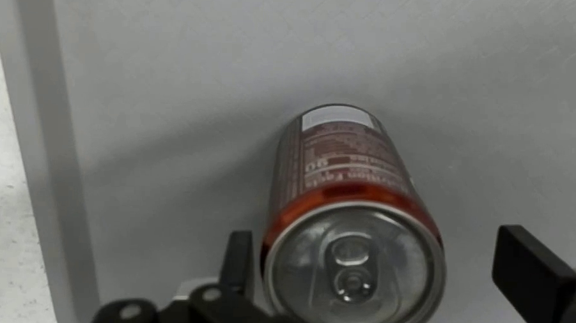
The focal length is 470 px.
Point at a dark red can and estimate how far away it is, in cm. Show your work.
Pixel: (352, 259)
Edges: (263, 272), (416, 192)
Size in the image = √((416 - 263)² + (272 - 192)²) = 173 px
Physical size ≈ 5.1 cm
Distance from the camera = focal length × physical size / size in the image = 470 × 5.1 / 173 = 13.9 cm
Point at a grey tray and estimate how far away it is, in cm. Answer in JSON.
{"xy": [517, 69], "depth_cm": 21.1}
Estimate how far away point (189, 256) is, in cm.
26.1
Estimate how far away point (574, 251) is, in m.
0.25
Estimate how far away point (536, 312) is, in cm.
13.6
